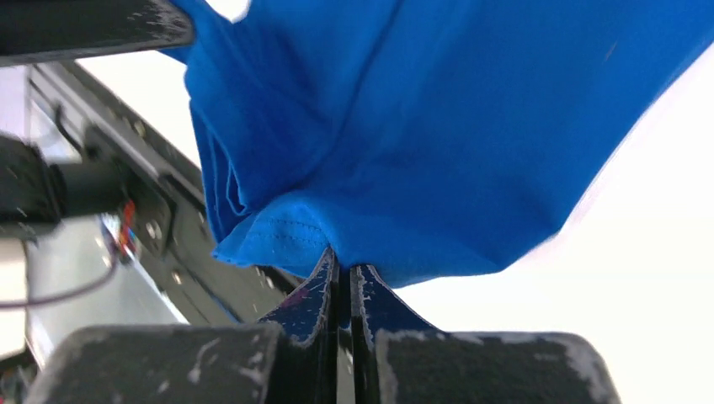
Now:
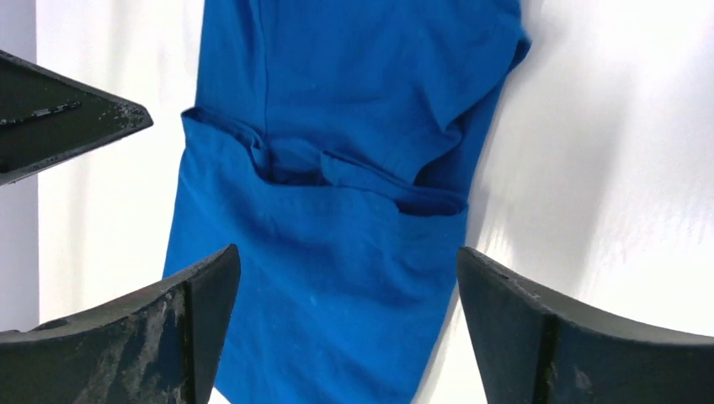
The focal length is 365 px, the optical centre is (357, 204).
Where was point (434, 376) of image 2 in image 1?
out of view
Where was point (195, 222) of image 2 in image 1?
out of view
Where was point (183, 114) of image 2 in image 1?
out of view
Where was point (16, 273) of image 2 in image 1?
out of view
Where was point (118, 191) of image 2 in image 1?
out of view
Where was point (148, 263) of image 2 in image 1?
out of view
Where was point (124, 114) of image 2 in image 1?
moved
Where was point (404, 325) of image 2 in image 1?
out of view
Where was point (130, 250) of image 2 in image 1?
out of view
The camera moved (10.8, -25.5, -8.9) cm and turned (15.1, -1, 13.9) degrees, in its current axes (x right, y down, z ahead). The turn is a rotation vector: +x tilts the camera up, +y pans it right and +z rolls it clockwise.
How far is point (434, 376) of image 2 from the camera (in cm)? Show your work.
In image 1: out of view, so can't triangulate
Estimated depth ≈ 20.5 cm
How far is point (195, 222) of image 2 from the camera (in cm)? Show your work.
In image 1: out of view, so can't triangulate
Estimated depth ≈ 32.2 cm
